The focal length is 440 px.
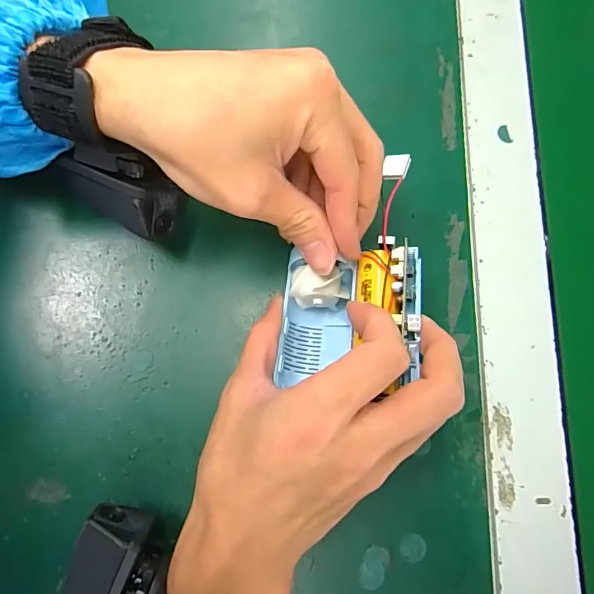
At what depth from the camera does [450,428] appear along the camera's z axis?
0.782 feet

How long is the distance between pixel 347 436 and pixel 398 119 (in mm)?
201

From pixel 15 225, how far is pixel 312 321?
0.588 feet

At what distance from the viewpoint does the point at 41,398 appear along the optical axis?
242mm

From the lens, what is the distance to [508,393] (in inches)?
9.44

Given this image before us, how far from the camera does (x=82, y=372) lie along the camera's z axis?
246 mm

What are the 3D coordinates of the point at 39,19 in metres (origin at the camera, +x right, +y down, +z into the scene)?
(-0.107, -0.115, 0.184)

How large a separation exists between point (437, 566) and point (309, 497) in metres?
0.099

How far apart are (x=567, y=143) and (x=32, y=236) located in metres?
1.499

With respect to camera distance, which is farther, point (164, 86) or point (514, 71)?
point (514, 71)

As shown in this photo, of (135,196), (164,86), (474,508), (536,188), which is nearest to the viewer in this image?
(164,86)

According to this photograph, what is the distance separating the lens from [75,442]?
9.43 inches

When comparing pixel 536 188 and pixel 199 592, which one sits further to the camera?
pixel 536 188

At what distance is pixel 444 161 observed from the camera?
0.892 ft

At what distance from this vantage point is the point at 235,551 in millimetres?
182

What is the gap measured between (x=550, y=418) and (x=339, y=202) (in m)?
0.164

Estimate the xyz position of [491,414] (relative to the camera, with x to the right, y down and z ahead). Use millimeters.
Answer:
(104, 63, 238)

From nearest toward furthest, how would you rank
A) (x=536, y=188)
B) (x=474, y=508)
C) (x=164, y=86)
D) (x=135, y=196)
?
(x=164, y=86) → (x=135, y=196) → (x=474, y=508) → (x=536, y=188)

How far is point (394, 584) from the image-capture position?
0.222 m

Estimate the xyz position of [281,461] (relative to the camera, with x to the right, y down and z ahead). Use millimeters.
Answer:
(-6, 63, 171)

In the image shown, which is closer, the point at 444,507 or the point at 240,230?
the point at 444,507

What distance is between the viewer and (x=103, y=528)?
192 mm
